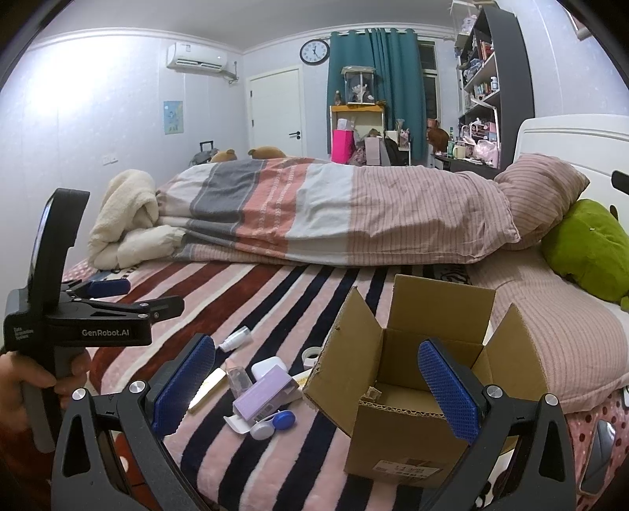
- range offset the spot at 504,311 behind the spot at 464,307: 121 mm
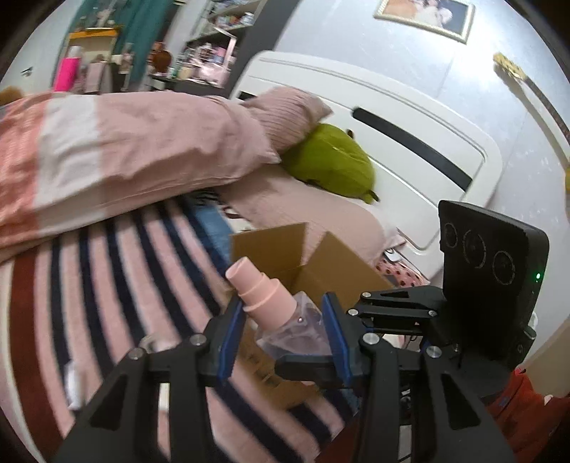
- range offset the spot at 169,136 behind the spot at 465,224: 302 mm
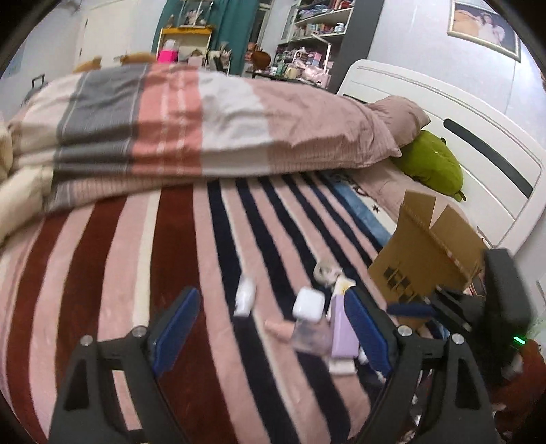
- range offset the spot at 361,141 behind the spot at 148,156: 201 mm
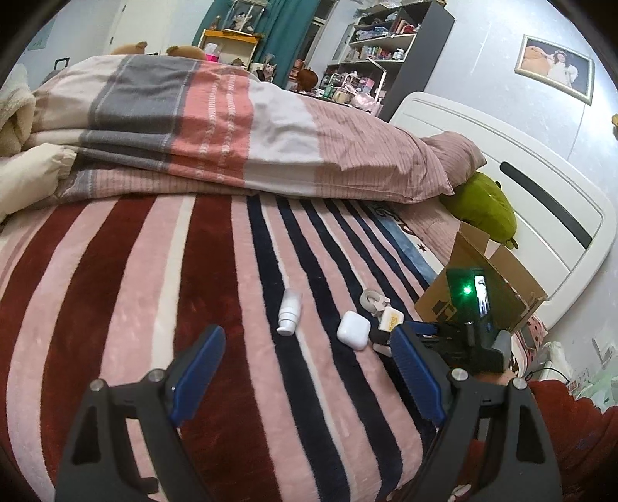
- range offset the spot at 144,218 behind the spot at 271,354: 76 mm
